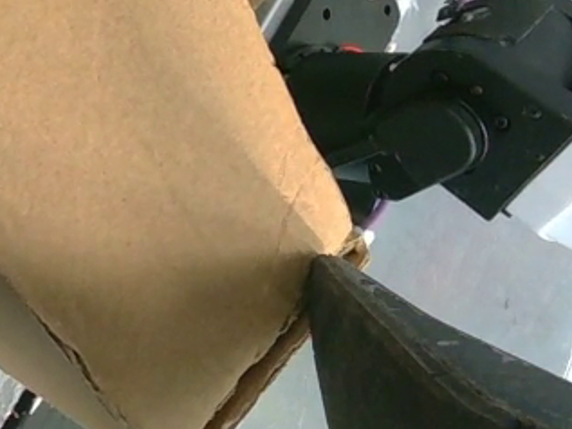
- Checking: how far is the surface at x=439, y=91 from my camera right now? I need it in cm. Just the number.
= 31.7
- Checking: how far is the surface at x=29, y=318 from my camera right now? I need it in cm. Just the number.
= 11.4
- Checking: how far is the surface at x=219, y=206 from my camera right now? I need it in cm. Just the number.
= 13.0
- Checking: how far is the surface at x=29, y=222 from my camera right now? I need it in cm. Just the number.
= 10.6
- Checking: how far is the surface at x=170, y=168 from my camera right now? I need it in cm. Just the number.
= 12.1
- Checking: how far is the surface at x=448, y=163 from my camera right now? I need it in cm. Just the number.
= 31.7
